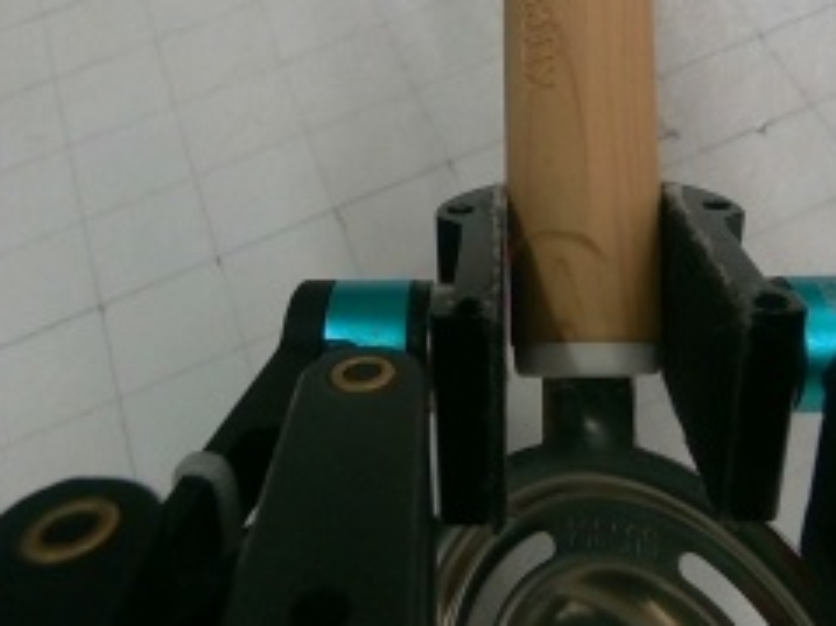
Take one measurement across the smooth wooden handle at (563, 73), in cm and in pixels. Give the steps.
True size ≈ 1.7 cm
Opposite edges: (509, 75), (652, 71)
Apparent size = sqrt((652 - 509)^2 + (75 - 71)^2) = 143 px
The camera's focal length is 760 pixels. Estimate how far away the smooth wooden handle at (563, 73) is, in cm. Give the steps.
Depth = focal length * true size / apparent size = 760 * 1.7 / 143 = 9.0 cm
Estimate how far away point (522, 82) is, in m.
0.091
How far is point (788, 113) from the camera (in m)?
0.151
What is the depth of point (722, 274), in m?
0.077
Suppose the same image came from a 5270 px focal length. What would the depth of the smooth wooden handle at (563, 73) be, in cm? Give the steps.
Depth = focal length * true size / apparent size = 5270 * 1.7 / 143 = 62.7 cm
